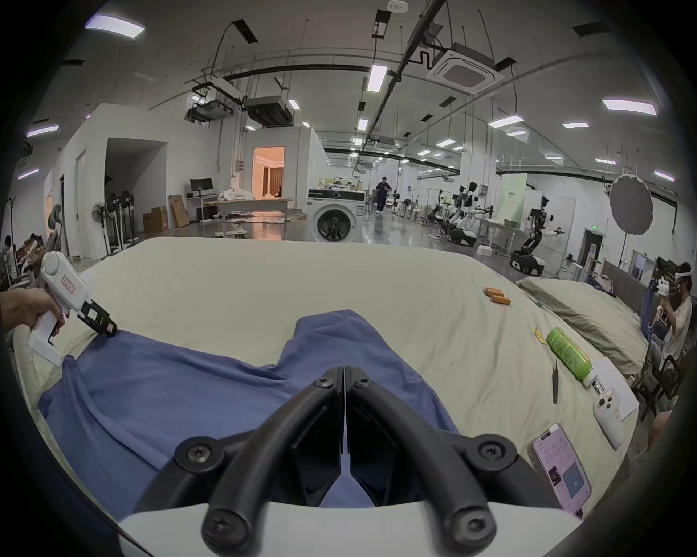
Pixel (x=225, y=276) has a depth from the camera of 560 millimeters.
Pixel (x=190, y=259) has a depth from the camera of 660 millimeters.
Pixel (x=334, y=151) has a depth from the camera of 6972 millimeters.
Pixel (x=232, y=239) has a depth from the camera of 964 millimeters.
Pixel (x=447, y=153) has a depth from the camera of 6638 millimeters.
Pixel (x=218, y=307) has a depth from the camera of 409 millimeters.
